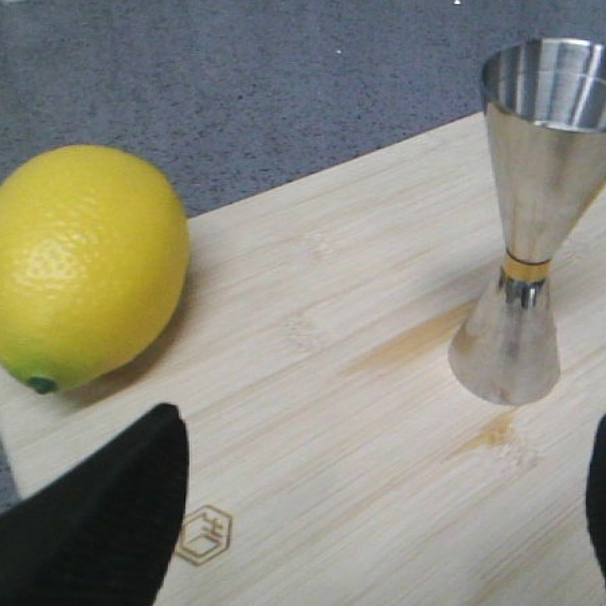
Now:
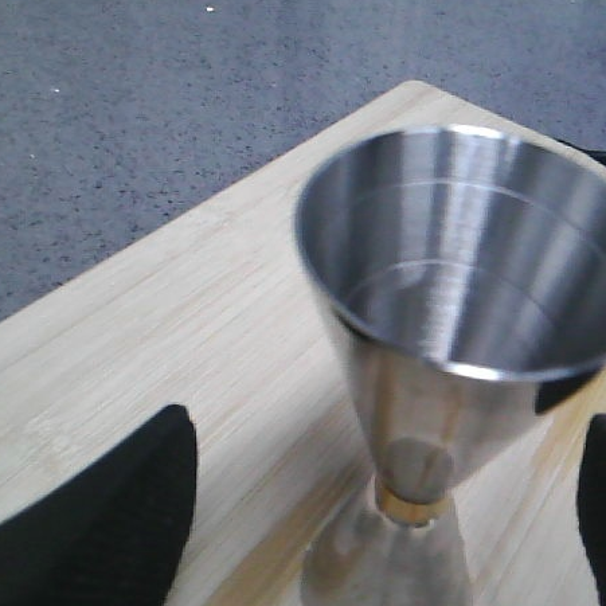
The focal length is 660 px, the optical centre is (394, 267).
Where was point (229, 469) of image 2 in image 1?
[417, 281]
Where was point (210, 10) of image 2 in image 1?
[457, 3]
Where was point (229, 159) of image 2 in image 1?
[450, 110]
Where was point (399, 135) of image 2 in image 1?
[539, 43]
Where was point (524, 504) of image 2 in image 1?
out of view
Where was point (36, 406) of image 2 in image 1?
[312, 226]
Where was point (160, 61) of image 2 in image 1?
[413, 38]
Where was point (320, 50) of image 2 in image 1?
[538, 38]
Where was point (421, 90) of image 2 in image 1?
out of view
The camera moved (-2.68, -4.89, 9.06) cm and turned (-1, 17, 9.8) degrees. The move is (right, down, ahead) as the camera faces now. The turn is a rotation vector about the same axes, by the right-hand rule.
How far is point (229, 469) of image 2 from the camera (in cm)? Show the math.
In image 1: (417, 281)
Lens distortion: small
Without the rotation = (417, 281) rotated by (1, -17, -9.8) degrees = (219, 283)
Disparity in y = 283 - 469 = -186 px
Pixels from centre = 283 - 267 = 16 px
Depth = (focal length * move down - pixels from centre * move ahead) / disparity = (660 * (-4.89) - 16 * 9.06) / (-186) = (-3227.4 - 144.96) / (-186) = -3372.36 / (-186) = 18.1 cm
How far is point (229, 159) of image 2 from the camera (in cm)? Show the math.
In image 1: (450, 110)
Lens distortion: small
Without the rotation = (450, 110) rotated by (1, -17, -9.8) degrees = (223, 103)
Disparity in y = 103 - 159 = -56 px
Pixels from centre = 103 - 267 = -164 px
Depth = (focal length * move down - pixels from centre * move ahead) / disparity = (660 * (-4.89) - (-164) * 9.06) / (-56) = (-3227.4 - (-1485.84)) / (-56) = -1741.56 / (-56) = 31.1 cm
